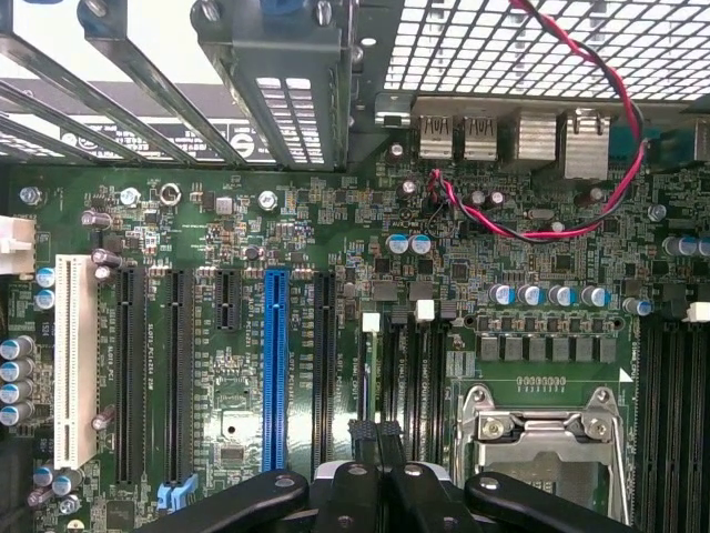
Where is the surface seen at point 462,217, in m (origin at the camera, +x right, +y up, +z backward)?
(0.047, 0.024, -0.192)

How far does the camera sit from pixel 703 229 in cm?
19.6

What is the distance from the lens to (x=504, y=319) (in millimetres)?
192

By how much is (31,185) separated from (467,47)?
0.18m

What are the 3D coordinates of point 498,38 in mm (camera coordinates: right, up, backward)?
(38, 61, -114)

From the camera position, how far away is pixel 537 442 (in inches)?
7.35

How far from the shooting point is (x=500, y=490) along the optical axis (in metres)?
0.09

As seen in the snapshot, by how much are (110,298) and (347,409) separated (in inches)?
4.47

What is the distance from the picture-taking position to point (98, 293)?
0.612 ft

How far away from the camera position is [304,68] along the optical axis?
0.09 m

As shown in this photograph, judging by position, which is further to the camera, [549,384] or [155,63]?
[549,384]

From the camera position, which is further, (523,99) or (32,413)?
(32,413)

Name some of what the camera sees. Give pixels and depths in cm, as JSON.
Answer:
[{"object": "green board", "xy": [334, 222], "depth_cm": 19.0}]

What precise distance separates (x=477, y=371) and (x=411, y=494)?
113 millimetres

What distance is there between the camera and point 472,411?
0.19 metres

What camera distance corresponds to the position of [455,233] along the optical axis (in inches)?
7.55

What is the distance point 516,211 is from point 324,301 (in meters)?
0.09
